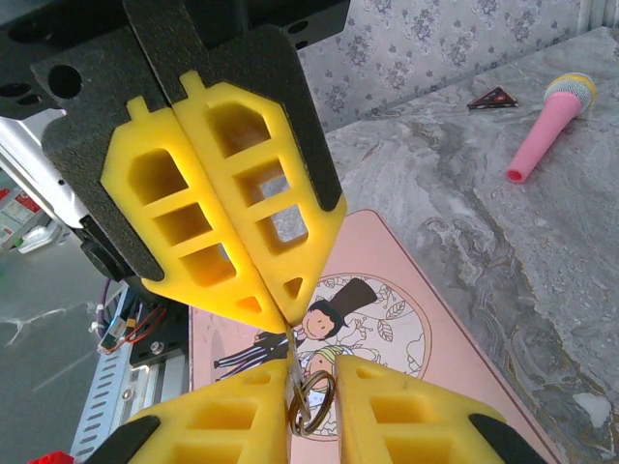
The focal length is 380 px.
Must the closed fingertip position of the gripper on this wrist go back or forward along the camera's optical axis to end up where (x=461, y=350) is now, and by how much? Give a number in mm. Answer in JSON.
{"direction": "forward", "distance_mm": 119}

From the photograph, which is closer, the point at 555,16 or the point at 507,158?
the point at 507,158

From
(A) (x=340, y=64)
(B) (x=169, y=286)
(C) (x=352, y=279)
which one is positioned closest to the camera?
(B) (x=169, y=286)

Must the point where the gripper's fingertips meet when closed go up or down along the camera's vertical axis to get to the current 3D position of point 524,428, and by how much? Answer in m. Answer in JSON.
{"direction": "down", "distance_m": 0.057}

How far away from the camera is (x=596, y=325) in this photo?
28.1cm

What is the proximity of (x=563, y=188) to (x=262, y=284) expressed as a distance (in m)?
0.41

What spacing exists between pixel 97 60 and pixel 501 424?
9.5 cm

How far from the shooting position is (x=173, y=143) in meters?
0.07

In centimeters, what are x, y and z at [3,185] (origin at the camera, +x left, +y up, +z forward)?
(58.8, 9.1, 71.4)

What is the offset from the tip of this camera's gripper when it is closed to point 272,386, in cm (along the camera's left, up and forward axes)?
(0.9, 0.5, -1.8)

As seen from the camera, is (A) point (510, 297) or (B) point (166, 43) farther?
(A) point (510, 297)

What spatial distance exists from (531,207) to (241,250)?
1.269ft

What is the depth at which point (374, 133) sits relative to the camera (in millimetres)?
604

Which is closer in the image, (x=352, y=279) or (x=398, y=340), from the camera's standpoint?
(x=398, y=340)

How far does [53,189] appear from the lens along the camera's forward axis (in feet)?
1.09

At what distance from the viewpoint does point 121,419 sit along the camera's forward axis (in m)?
0.36

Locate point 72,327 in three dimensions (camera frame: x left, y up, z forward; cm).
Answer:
(31.2, -12.4, 48.9)

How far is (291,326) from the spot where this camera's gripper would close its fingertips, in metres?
0.01

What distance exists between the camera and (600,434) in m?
0.23

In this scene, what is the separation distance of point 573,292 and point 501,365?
91 millimetres

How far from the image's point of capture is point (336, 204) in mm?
85

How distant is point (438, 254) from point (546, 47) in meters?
0.50

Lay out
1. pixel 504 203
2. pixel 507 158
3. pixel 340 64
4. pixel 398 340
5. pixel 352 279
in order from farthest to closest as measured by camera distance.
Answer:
pixel 340 64 → pixel 507 158 → pixel 504 203 → pixel 352 279 → pixel 398 340

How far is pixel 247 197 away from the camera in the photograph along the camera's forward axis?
0.272 feet

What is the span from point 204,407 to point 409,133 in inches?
21.96

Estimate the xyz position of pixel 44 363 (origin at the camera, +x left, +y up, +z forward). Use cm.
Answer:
(32.3, -16.0, 45.4)

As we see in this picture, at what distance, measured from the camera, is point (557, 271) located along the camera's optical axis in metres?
0.32
